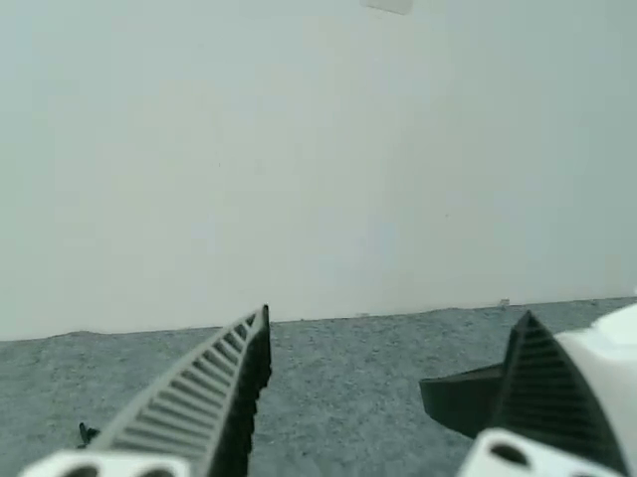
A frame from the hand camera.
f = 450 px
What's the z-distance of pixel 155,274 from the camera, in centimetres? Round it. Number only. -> 45
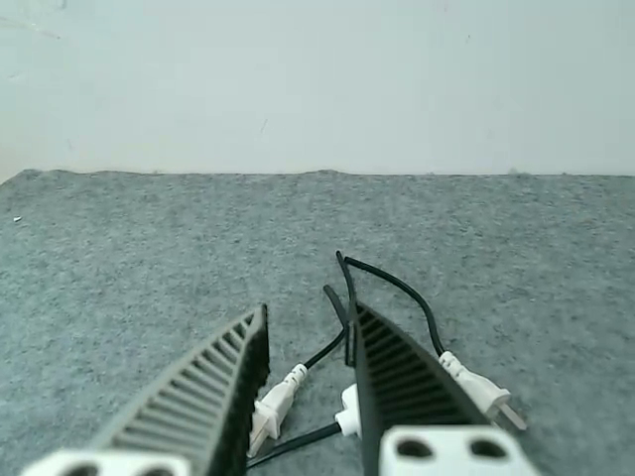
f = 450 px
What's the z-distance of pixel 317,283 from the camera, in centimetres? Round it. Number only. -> 33
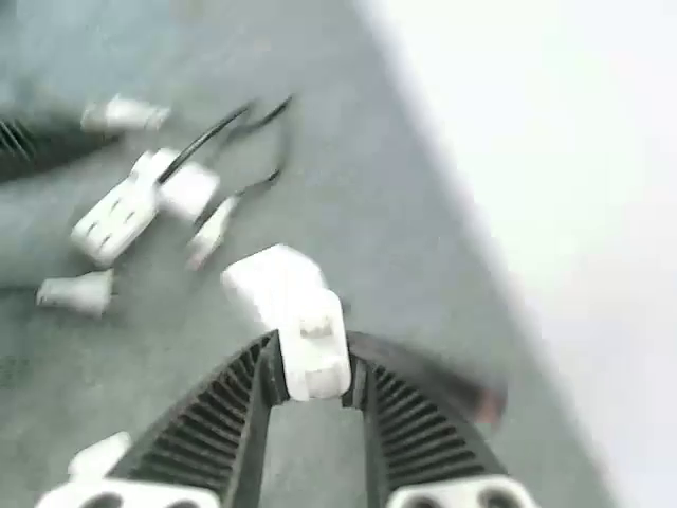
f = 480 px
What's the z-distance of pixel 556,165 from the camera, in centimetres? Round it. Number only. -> 42
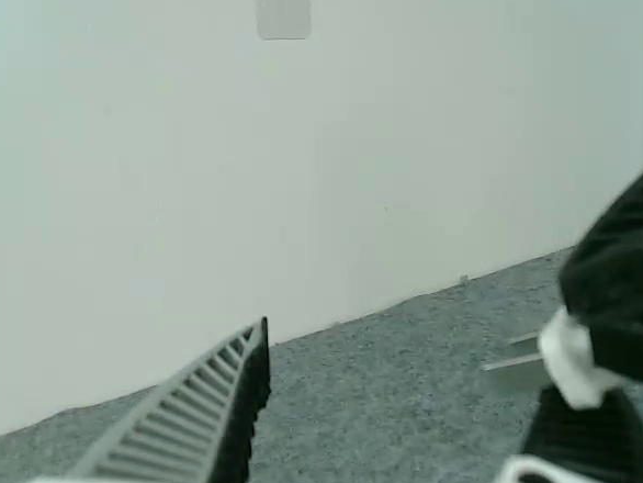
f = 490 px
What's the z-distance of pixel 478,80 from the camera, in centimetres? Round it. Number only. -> 56
